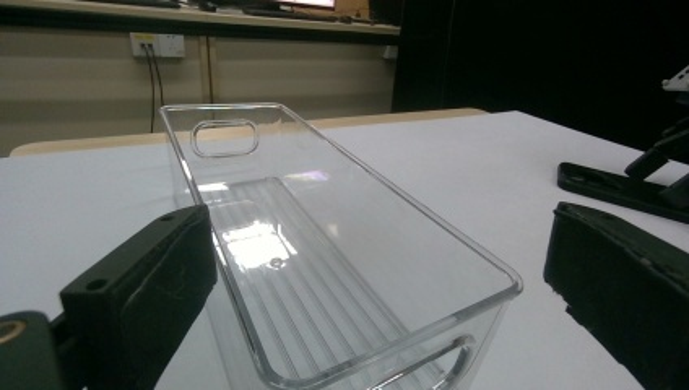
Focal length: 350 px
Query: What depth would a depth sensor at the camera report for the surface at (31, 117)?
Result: 113.6cm
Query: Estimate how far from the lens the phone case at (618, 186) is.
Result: 39.5cm
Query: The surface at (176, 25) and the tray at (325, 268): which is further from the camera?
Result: the surface at (176, 25)
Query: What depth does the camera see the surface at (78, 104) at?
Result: 119.5cm
